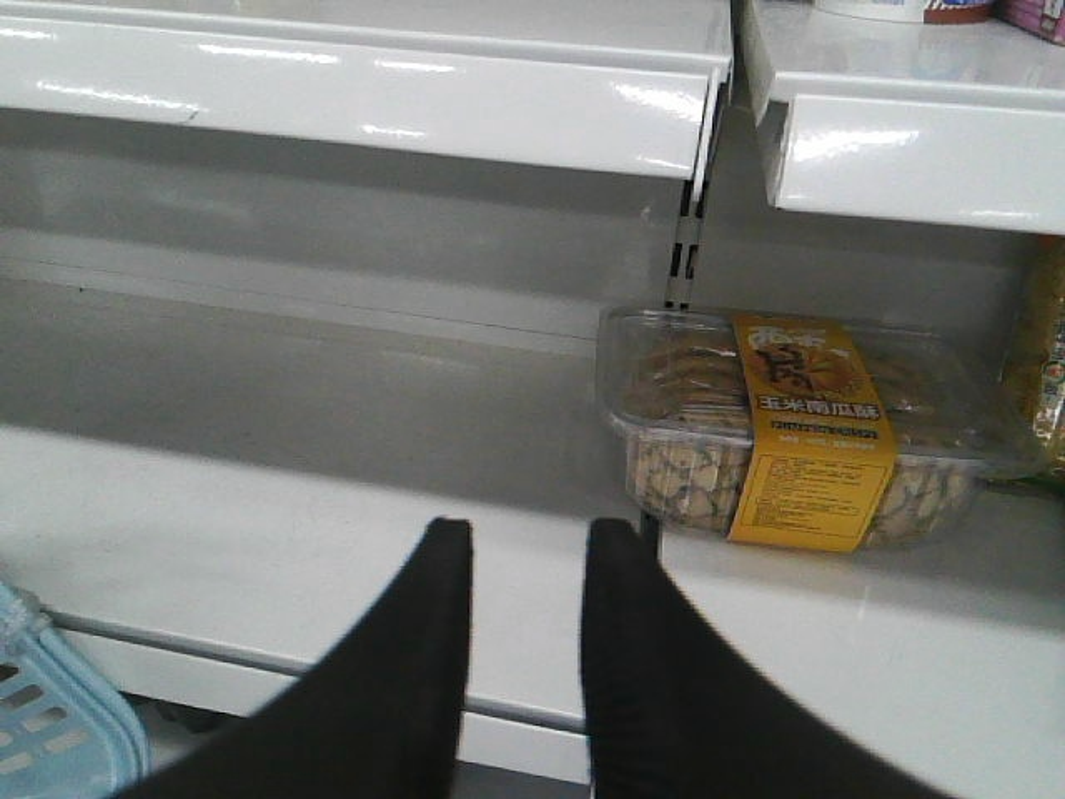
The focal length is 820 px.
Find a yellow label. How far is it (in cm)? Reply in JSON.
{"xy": [822, 458], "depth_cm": 43.6}
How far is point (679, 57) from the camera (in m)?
0.237
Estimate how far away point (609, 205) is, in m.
0.616
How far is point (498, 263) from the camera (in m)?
0.662
